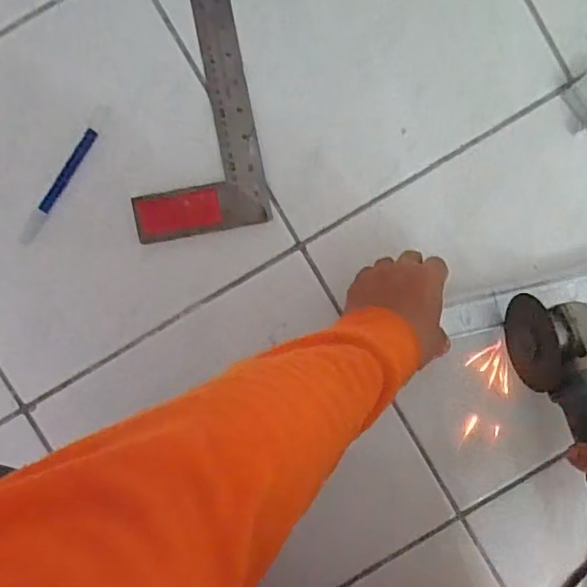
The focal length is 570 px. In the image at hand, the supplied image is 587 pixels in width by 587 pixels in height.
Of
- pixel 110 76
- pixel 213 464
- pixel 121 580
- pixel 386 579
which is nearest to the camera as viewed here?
pixel 121 580

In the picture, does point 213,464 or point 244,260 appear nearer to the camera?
point 213,464

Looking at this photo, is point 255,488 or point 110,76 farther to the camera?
point 110,76

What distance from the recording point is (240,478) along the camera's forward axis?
21.3cm

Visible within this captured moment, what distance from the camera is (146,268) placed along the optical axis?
21.86 inches

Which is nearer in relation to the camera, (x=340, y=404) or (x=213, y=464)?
(x=213, y=464)

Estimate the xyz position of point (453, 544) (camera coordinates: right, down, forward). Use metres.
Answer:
(0.156, 0.245, 0.514)

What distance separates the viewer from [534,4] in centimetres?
57.3

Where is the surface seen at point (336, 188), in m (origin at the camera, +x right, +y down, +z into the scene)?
(0.042, -0.095, 0.559)

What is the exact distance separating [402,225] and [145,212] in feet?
0.787

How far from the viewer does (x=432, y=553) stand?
51.6cm

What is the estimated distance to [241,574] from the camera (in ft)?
0.669

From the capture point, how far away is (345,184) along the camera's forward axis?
1.835ft

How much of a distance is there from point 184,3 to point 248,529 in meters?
0.520

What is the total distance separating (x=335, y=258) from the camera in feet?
1.817

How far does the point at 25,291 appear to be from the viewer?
55.9 centimetres

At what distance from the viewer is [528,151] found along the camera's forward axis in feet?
1.834

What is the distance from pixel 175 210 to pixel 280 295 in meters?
0.124

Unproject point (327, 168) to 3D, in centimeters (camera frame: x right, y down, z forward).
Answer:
(3.4, -11.3, 56.0)

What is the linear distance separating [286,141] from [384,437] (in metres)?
0.292

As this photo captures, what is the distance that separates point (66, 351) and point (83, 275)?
0.239 feet

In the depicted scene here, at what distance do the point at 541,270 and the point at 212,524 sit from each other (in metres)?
0.446

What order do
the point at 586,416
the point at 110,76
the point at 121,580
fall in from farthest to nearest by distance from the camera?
the point at 110,76, the point at 586,416, the point at 121,580
